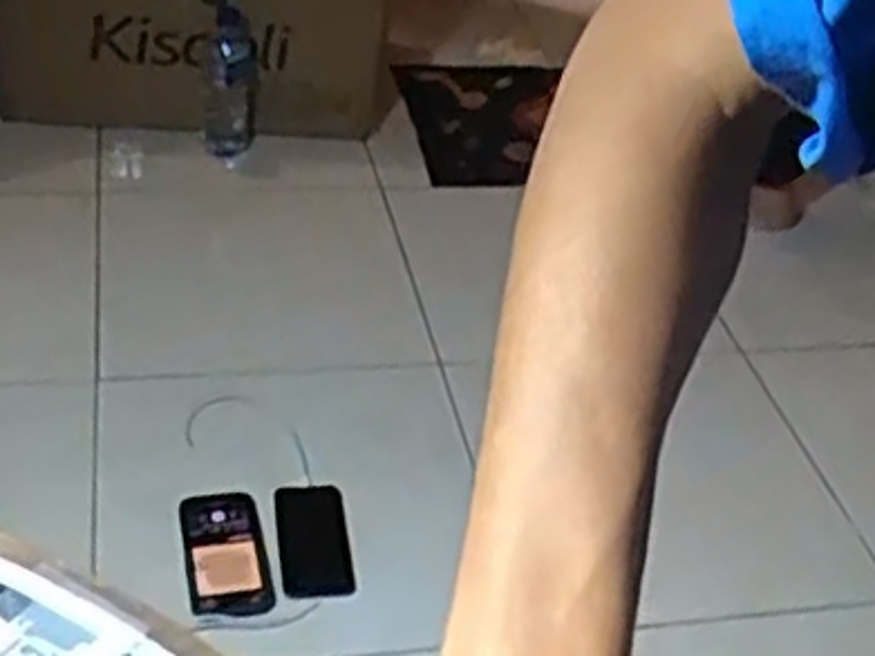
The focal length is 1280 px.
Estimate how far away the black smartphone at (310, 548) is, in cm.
125.9
